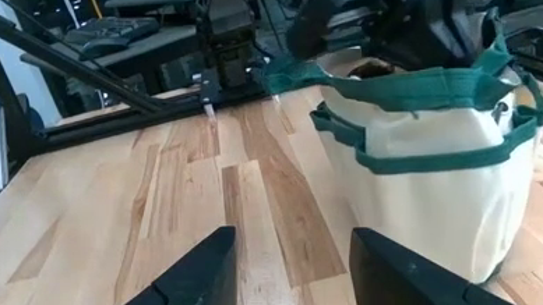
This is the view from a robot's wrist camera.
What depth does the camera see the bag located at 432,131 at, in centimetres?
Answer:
22.2 cm
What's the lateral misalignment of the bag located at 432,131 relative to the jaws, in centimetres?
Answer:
right by 7.6 cm
